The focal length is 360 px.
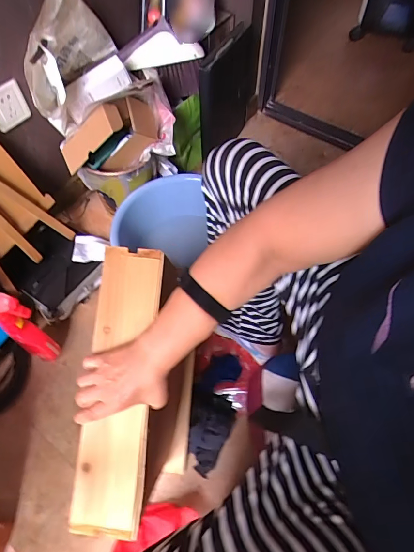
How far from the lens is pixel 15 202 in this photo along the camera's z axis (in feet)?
2.863

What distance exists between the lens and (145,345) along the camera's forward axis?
45.1 cm

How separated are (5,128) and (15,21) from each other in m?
0.229

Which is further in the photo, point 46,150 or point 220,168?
point 46,150

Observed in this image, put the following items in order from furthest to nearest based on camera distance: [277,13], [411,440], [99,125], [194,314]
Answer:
[277,13]
[99,125]
[194,314]
[411,440]

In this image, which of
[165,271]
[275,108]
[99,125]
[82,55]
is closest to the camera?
[165,271]

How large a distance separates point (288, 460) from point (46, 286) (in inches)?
28.86

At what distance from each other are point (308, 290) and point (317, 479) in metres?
0.224

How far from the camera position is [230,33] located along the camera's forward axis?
39.65 inches

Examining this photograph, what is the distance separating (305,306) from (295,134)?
98.4 cm

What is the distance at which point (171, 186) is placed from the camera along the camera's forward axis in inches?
38.58

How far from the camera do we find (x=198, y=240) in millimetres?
1131

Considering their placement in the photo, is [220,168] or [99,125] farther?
[99,125]

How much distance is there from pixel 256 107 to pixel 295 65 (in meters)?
0.242

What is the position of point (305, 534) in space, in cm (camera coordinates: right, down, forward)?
(9.0, 23.7, 33.2)

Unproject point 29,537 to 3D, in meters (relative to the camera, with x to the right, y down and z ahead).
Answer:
(-0.344, 0.507, 0.690)

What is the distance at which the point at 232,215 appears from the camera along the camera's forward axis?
1.879 ft

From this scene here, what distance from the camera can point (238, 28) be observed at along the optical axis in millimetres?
996

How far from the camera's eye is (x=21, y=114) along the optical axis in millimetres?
867

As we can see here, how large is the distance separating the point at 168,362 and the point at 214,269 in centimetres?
13.6

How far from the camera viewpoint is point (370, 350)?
273 mm

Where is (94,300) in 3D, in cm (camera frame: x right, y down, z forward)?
(-29.9, 6.6, 95.6)

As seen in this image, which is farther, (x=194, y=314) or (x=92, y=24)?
(x=92, y=24)
